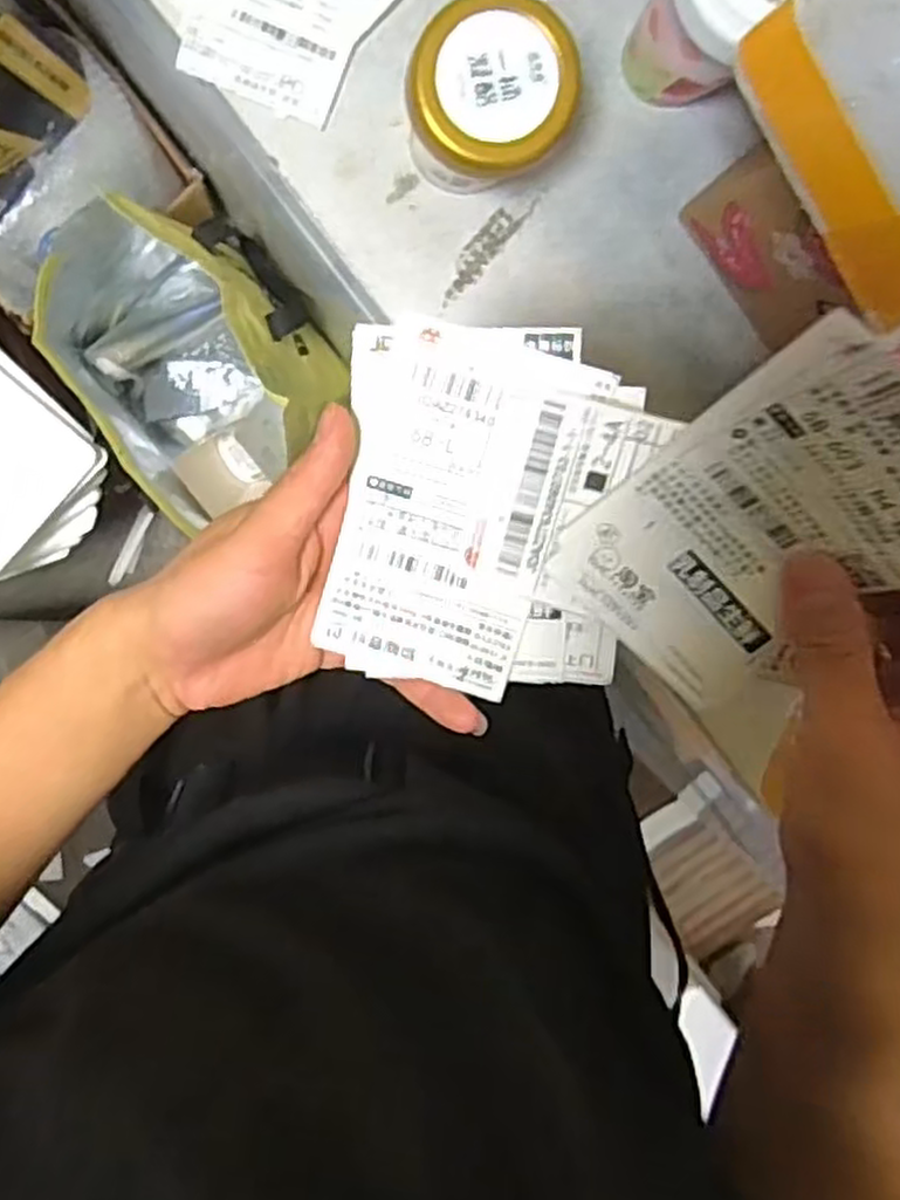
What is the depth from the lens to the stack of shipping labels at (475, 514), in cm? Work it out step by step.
Edges: (523, 339), (451, 691)
Real size across the line of sight ≈ 13.1 cm
Size in the image = √((523 - 451)² + (691 - 339)²) = 359 px
Focal length ≈ 860 px
Distance = focal length · real size / size in the image = 860 · 13.1 / 359 = 31.4 cm
